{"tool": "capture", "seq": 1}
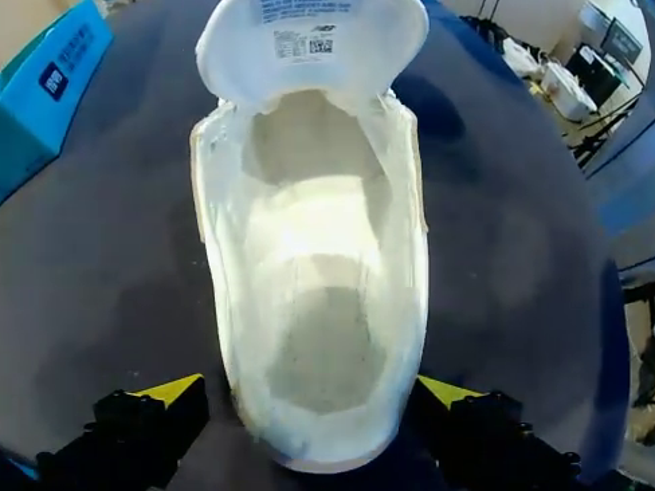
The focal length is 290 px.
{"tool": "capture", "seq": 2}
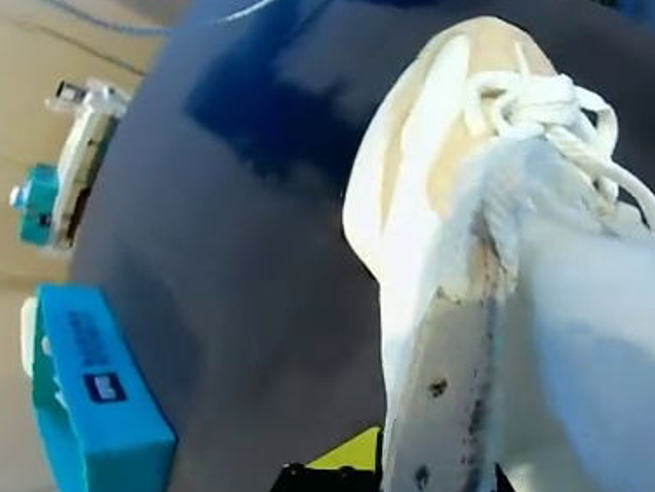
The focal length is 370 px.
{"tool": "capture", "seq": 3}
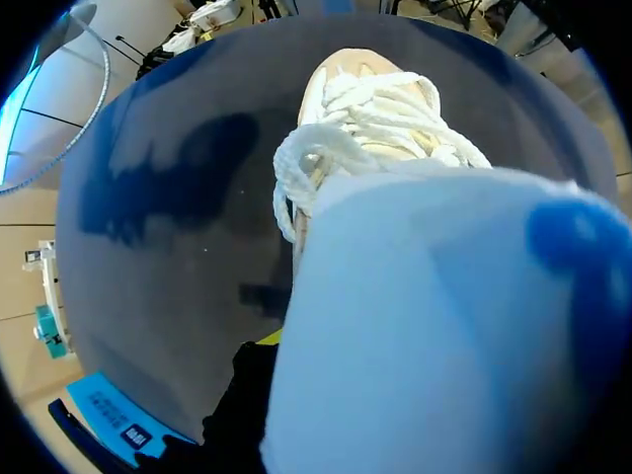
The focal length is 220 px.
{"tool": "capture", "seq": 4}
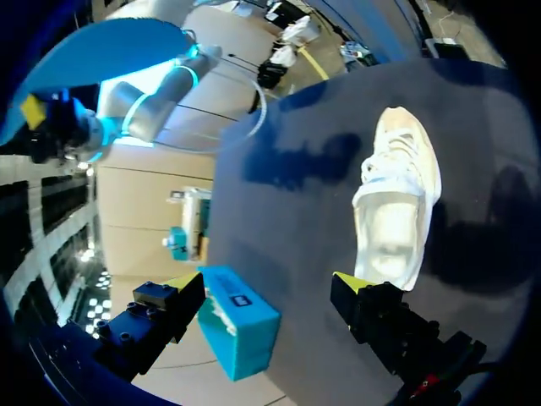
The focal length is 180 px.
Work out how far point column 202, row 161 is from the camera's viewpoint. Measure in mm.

2018

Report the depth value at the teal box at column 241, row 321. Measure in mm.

377

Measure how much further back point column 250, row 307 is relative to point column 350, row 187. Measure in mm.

135

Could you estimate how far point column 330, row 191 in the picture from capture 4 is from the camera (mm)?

352

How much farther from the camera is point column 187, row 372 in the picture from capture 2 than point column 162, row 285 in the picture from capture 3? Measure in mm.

224

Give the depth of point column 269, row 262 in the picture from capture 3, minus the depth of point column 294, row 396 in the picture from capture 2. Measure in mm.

-142

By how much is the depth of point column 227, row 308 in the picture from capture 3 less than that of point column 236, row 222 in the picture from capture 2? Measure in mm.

222

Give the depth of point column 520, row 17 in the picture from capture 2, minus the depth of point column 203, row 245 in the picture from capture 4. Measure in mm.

-1510

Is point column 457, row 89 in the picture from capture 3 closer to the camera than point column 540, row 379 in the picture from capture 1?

yes

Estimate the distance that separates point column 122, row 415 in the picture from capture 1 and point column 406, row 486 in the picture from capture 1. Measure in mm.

193

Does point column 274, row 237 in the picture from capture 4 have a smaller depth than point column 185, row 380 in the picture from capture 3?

no

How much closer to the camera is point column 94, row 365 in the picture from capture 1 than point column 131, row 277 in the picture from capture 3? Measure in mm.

30

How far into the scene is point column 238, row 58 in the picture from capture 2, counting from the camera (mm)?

482

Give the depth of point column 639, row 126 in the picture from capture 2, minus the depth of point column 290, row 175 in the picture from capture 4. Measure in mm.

-276

